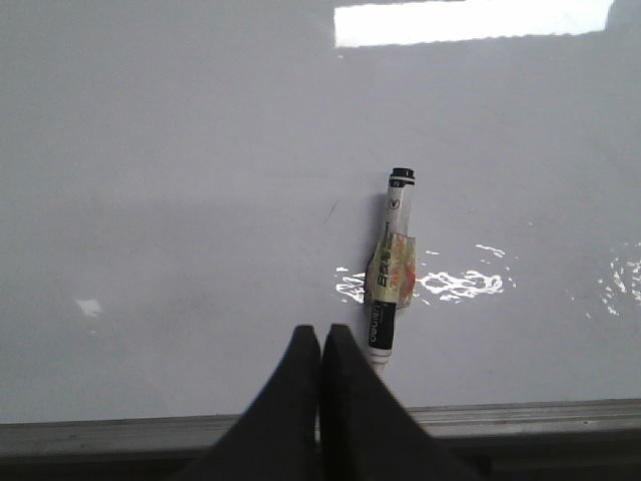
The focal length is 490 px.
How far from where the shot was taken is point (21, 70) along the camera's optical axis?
30.9 cm

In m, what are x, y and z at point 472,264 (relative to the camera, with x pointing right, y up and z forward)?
(0.096, -0.028, 0.315)

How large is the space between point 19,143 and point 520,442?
358 millimetres

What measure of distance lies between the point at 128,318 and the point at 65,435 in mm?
80

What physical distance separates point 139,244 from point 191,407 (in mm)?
105

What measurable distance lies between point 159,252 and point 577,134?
276 mm

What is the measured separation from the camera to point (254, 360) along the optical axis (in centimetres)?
30.7

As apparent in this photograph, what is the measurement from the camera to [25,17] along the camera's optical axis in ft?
1.02

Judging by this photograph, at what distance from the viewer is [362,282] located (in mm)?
310

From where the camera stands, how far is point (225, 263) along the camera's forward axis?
309mm

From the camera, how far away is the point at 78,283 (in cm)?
30.6

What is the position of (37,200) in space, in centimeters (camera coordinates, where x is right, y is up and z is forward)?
(-17.4, 1.2, 30.6)

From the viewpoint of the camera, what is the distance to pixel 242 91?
1.030ft

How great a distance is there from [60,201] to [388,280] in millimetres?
205

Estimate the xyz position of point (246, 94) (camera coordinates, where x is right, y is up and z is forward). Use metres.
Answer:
(-0.047, 0.080, 0.314)

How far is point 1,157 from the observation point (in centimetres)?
30.6

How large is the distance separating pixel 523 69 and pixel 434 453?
1.007 feet

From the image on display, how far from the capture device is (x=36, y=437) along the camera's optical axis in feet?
0.99
